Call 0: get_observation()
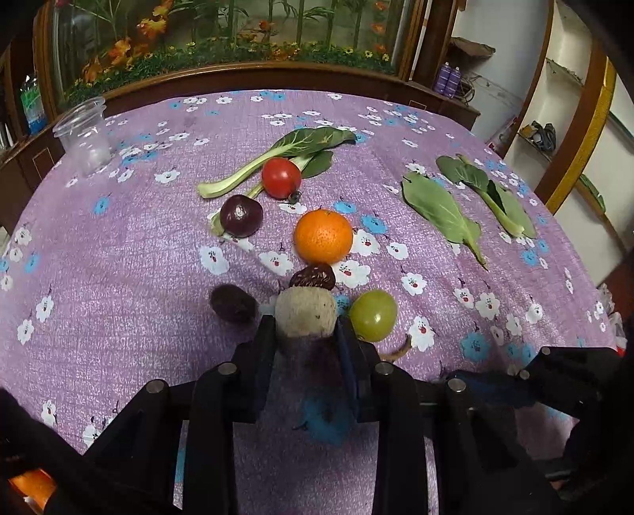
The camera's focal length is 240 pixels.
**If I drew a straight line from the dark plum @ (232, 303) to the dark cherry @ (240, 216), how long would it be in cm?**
Approx. 6.1 centimetres.

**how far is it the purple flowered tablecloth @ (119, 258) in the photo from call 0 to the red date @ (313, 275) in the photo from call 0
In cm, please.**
Approx. 13.9 centimetres.

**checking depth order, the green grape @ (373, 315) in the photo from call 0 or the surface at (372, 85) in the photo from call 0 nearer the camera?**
The green grape @ (373, 315) in the photo from call 0.

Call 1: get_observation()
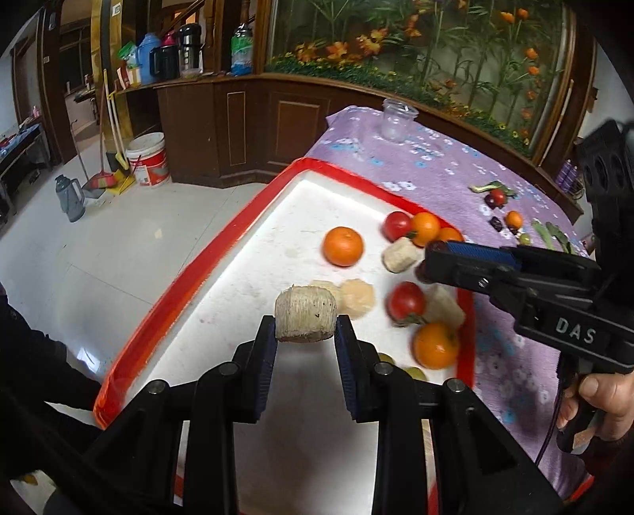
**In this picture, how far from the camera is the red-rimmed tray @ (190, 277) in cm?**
Approx. 14.6 centimetres.

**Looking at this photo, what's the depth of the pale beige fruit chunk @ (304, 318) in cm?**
Approx. 10.6 centimetres.

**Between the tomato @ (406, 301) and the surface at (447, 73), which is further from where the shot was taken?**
The surface at (447, 73).

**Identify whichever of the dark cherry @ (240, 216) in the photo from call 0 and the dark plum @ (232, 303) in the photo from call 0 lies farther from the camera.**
The dark cherry.

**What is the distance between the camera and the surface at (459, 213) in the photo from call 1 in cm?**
Approx. 31.1 centimetres.

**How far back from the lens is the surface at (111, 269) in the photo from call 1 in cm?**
Approx. 100.6 centimetres.

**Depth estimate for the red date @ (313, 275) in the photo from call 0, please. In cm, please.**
Approx. 13.3 centimetres.

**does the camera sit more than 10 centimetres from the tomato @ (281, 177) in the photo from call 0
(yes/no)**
Yes.

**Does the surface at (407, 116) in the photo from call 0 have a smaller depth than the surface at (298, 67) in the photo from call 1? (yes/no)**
Yes.

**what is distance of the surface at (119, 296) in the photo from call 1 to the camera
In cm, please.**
Approx. 91.8 centimetres.

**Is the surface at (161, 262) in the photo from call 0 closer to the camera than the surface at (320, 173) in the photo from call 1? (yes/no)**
Yes.

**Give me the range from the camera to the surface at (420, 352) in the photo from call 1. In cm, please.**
Approx. 14.7 centimetres.

